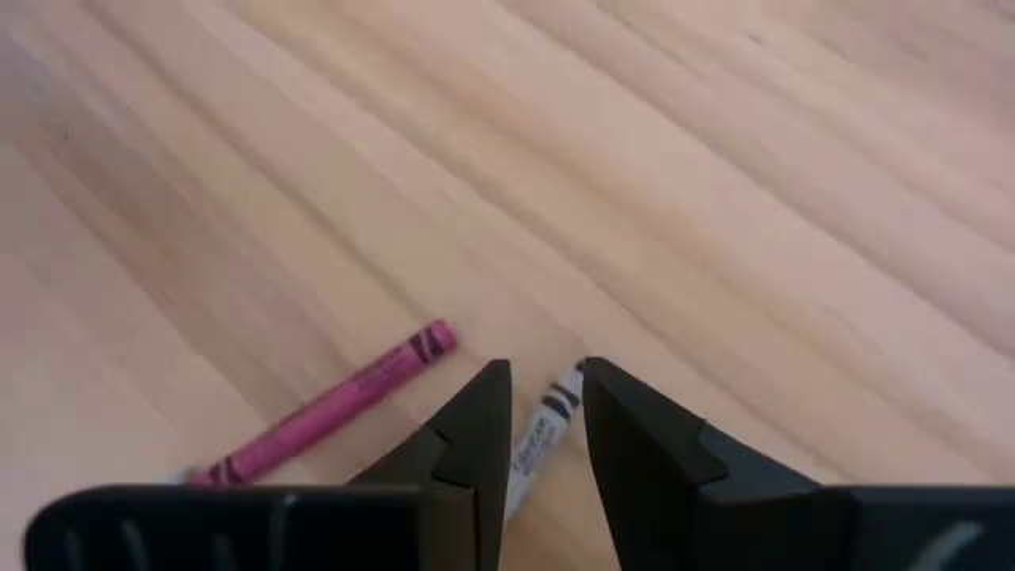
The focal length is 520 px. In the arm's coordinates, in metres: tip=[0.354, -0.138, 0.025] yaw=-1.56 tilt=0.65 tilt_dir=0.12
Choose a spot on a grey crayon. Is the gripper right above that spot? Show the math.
Grey crayon: at (536, 441)
Going straight down, the gripper lands at: (553, 389)
Error right in the picture ≈ -0.004 m
Error up in the picture ≈ -0.013 m
Picture right, in the arm's axes = (cos(yaw), sin(yaw)) = (cos(-1.56), sin(-1.56)) = (0.011, -1.000)
Picture up, in the arm's axes = (-sin(yaw), cos(yaw)) = (1.000, 0.011)
Move = error right · picture right + error up · picture up = -0.004 · (0.011, -1.000) + (-0.013) · (1.000, 0.011) = (-0.013, 0.004) m
Target = tip + move = (0.354, -0.138) + (-0.013, 0.004) = (0.341, -0.134) m
Length of the move = √((-0.013)² + 0.004²) = 0.014 m
Lined up (within 0.02 m)? 0.014 < 0.02, so yes
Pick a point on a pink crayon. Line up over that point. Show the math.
Pink crayon: at (325, 408)
Going straight down, the gripper lands at: (553, 389)
Error right in the picture ≈ -0.060 m
Error up in the picture ≈ -0.005 m
Picture right, in the arm's axes = (cos(yaw), sin(yaw)) = (cos(-1.56), sin(-1.56)) = (0.011, -1.000)
Picture up, in the arm's axes = (-sin(yaw), cos(yaw)) = (1.000, 0.011)
Move = error right · picture right + error up · picture up = -0.060 · (0.011, -1.000) + (-0.005) · (1.000, 0.011) = (-0.006, 0.060) m
Target = tip + move = (0.354, -0.138) + (-0.006, 0.060) = (0.348, -0.078) m
Length of the move = √((-0.006)² + 0.060²) = 0.060 m
Lined up to begin with (within 0.02 m)? 0.060 ≥ 0.02, so no
